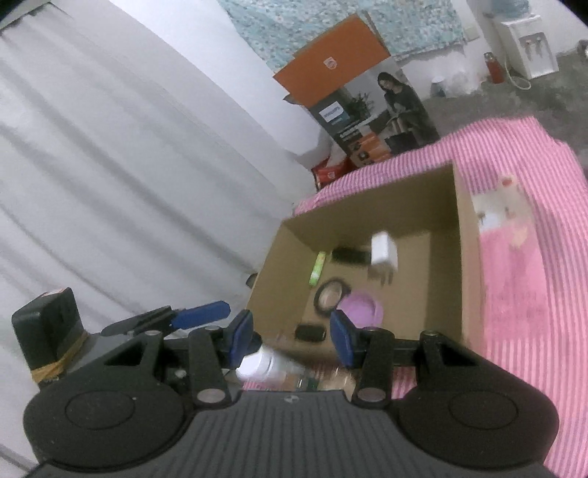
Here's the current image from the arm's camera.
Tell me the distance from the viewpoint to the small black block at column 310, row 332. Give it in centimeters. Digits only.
41.3
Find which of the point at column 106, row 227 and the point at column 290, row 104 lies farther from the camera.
point at column 290, row 104
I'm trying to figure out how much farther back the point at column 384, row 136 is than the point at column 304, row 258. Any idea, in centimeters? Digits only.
59.4
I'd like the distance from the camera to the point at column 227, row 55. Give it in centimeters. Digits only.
127.8
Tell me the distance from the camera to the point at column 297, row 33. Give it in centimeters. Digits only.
129.5
